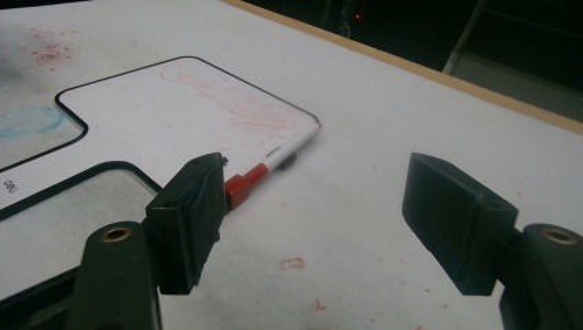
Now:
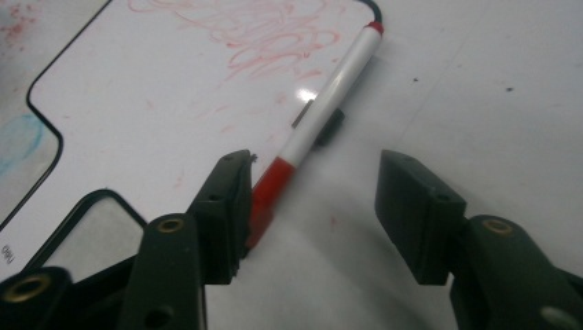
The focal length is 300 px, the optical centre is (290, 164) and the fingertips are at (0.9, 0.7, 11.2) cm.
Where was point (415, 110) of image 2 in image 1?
[332, 166]
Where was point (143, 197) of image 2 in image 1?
[157, 170]
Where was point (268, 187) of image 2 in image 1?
[253, 175]
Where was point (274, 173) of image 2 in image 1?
[258, 169]
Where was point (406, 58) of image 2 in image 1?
[329, 144]
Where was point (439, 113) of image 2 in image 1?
[343, 169]
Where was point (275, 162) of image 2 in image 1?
[259, 165]
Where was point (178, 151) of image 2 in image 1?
[188, 153]
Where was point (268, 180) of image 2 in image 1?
[254, 172]
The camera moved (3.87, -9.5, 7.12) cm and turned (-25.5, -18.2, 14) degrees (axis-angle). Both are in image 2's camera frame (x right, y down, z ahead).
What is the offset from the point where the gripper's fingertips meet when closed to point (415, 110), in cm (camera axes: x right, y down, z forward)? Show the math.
Match in image 1: (332, 166)
Lens distortion: small
Without the rotation = (332, 166) rotated by (25.5, 18.2, -14) degrees = (430, -12)
Parallax in y = -12 - 110 = -122 px
Pixels from centre = -12 - 164 = -176 px
Depth = (focal length * move down - pixels from centre * move ahead) / parallax = (300 * (-9.5) - (-176) * 7.12) / (-122) = (-2850 - (-1253.12)) / (-122) = -1596.88 / (-122) = 13.1 cm
Right of the camera = (x - centre x) * depth / focal length = (415 - 290) * 13.1 / 300 = 5.5 cm
Down from the camera = (y - centre y) * depth / focal length = (110 - 164) * 13.1 / 300 = -2.4 cm
Offset = (right, down, depth) - fingertips = (5.5, -2.4, 13.1) - (0.9, 0.7, 11.2) = (4.6, -3.1, 1.9) cm
Would the fingertips close on that exact spot? no
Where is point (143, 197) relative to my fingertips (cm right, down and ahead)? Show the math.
Match in image 1: (157, 170)
Lens distortion: small
Without the rotation = (157, 170) rotated by (25.5, 18.2, -14) degrees = (244, 56)
Parallax in y = 56 - 197 = -141 px
Pixels from centre = 56 - 164 = -108 px
Depth = (focal length * move down - pixels from centre * move ahead) / parallax = (300 * (-9.5) - (-108) * 7.12) / (-141) = (-2850 - (-768.96)) / (-141) = -2081.04 / (-141) = 14.8 cm
Right of the camera = (x - centre x) * depth / focal length = (143 - 290) * 14.8 / 300 = -7.3 cm
Down from the camera = (y - centre y) * depth / focal length = (197 - 164) * 14.8 / 300 = 1.6 cm
Offset = (right, down, depth) - fingertips = (-7.3, 1.6, 14.8) - (0.9, 0.7, 11.2) = (-8.2, 0.9, 3.6) cm
Would the fingertips close on that exact spot? no
